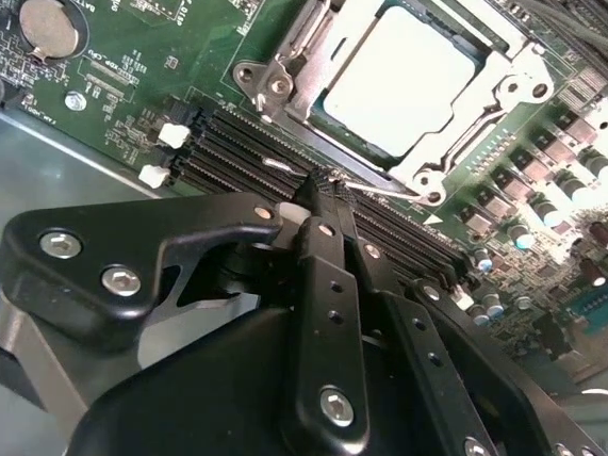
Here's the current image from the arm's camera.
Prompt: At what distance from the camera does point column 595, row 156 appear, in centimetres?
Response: Point column 595, row 156 sits about 17.2 cm away.

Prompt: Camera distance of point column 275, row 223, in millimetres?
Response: 110 mm, roughly.

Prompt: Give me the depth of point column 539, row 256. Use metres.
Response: That's 0.203 m.

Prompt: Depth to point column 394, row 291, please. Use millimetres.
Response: About 109 mm.

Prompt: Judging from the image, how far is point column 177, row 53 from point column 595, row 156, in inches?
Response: They're about 6.7 in apart.

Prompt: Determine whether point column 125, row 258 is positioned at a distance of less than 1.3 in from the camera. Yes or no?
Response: No.

